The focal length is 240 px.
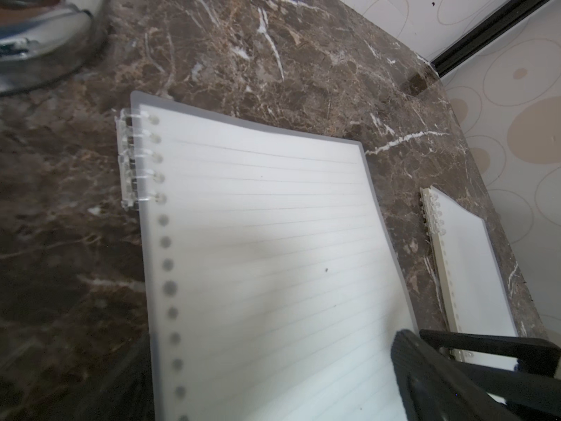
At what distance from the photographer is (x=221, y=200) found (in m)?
0.13

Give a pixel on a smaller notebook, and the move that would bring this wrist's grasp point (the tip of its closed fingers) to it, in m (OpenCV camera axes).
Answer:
[468,262], offset (0.217, 0.005, 0.180)

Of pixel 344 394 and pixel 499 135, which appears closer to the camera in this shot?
pixel 344 394

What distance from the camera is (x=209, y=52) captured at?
162mm

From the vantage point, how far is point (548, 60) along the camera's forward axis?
1.374 feet

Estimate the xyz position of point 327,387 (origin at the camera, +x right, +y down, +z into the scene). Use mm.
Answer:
(26, 94, 134)

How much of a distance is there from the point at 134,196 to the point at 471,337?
0.777 feet

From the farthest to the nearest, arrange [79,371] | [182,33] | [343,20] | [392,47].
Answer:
[392,47] → [343,20] → [182,33] → [79,371]

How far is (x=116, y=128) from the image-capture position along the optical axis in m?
0.11

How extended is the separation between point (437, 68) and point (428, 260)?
0.48 m

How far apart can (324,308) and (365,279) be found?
4.9cm

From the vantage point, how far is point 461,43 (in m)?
0.49

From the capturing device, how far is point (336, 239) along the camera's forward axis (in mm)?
174

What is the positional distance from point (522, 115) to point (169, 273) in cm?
63.1

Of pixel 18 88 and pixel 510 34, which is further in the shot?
pixel 510 34

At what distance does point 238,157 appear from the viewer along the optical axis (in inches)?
5.83

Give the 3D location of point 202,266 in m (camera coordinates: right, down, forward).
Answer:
(-0.039, 0.026, 0.116)

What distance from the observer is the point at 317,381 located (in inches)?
5.19
